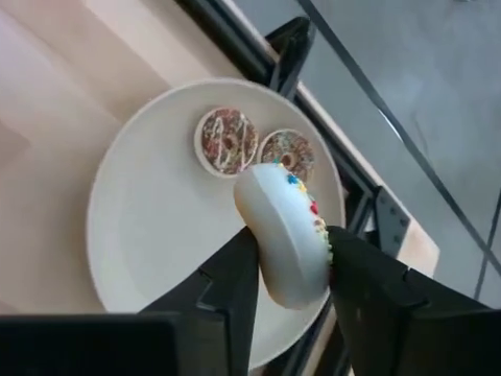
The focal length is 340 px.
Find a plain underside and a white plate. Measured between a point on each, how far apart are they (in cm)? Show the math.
Plain underside: pixel (260, 235), depth ≈ 9.5 cm
White plate: pixel (143, 240), depth ≈ 21.4 cm
Gap across the image ≈ 7.9 cm
Depth gap = 21.4 − 9.5 = 11.9 cm
Total distance = √(gap across the image² + depth gap²) = √(7.9² + 11.9²) = 14.3 cm
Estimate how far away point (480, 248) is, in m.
2.38
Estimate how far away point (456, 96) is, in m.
2.31
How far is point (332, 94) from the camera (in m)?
1.58
